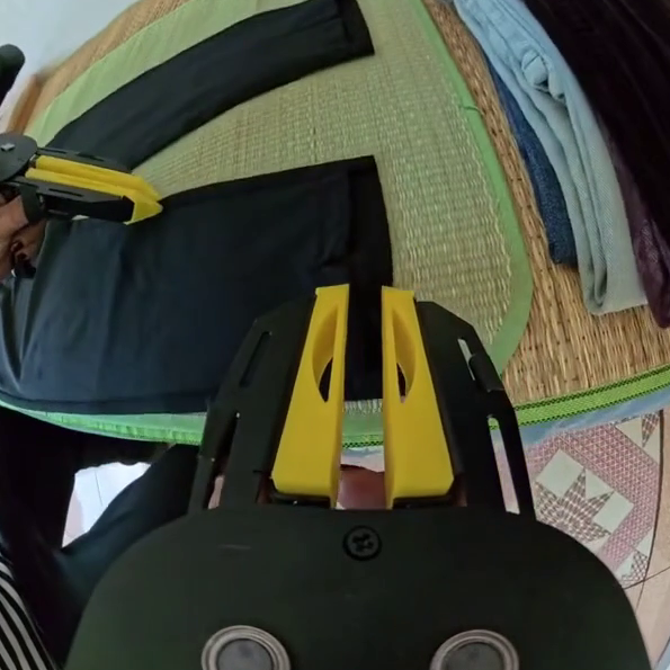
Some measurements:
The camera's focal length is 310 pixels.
Operator: Estimate the camera's range to the point at (x=261, y=46).
Robot: Close to 250 mm.
Operator: How far does the camera sit from the point at (x=499, y=73)?
Robot: Depth: 153 mm.
Operator: Give the depth of the point at (x=189, y=402) relative to the camera.
Robot: Roughly 218 mm.
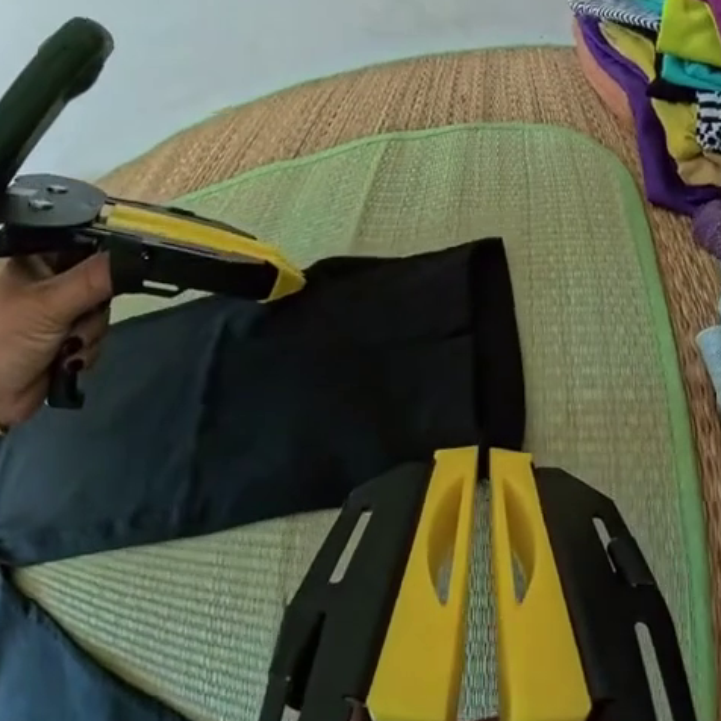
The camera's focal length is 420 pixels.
Operator: Estimate the camera's range to the point at (x=199, y=355).
Robot: Close to 322 mm.
Operator: How far does the camera sit from the point at (x=694, y=368)?
Robot: Depth: 184 mm.
Operator: Give the depth of the point at (x=612, y=359) relative to the camera.
Robot: Roughly 205 mm.
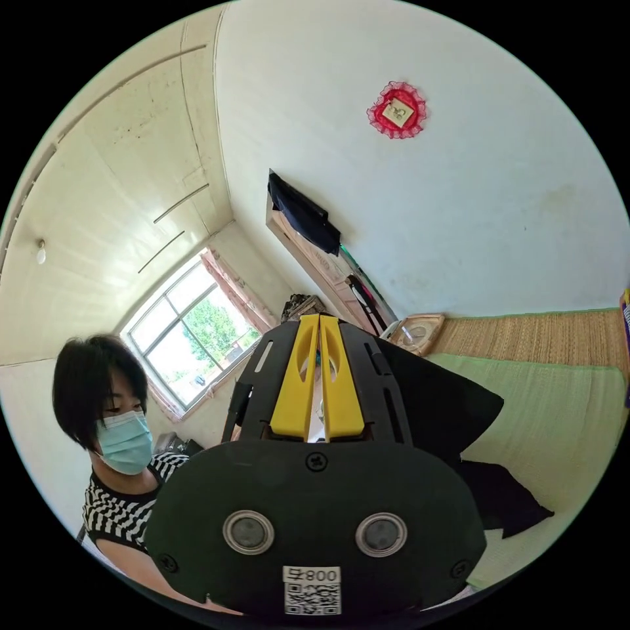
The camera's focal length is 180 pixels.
Operator: Estimate the camera's range to the point at (x=273, y=419).
Robot: Close to 62 mm.
Operator: How far does the camera sit from the point at (x=308, y=197)?
Robot: Depth: 1112 mm.
Operator: Give the depth of the point at (x=163, y=271) relative to the camera.
Robot: Roughly 2513 mm.
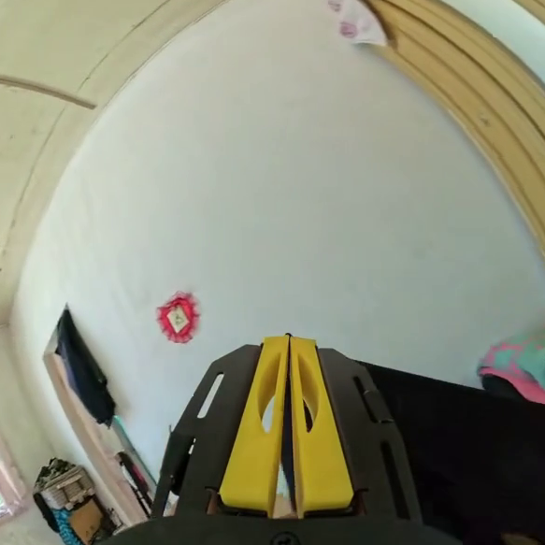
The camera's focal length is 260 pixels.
Operator: Estimate the camera's range to the point at (x=351, y=158).
Robot: Close to 889 mm.
Operator: How far does the camera sit from the point at (x=466, y=240)?
Robot: Depth: 722 mm.
Operator: Give the depth of the point at (x=293, y=164) relative to the camera.
Robot: Roughly 969 mm.
